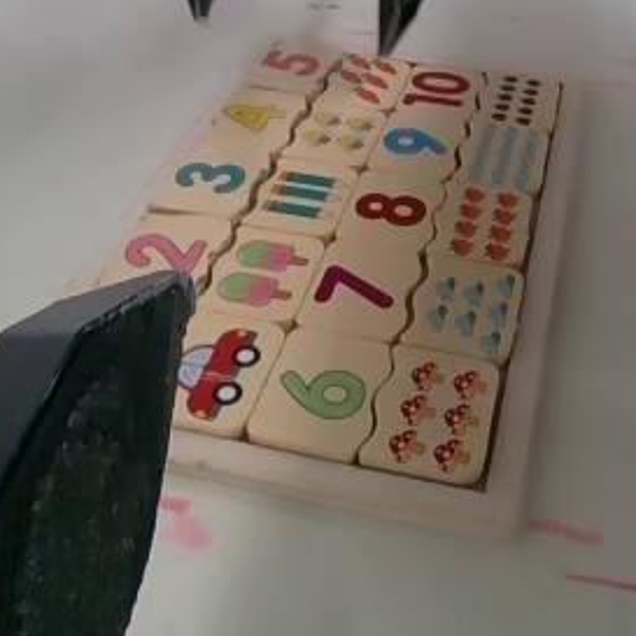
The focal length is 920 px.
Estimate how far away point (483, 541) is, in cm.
19.6
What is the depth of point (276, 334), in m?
0.237
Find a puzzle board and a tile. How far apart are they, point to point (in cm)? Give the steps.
Puzzle board: pixel (362, 213), depth ≈ 27.8 cm
Tile: pixel (311, 411), depth ≈ 21.8 cm
Offset in the image plane ≈ 4.7 cm
Depth offset = 27.8 - 21.8 = 6.0 cm
Total distance = sqrt(offset in the image plane^2 + depth offset^2) = sqrt(4.7^2 + 6.0^2) = 7.6 cm
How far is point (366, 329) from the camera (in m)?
0.240
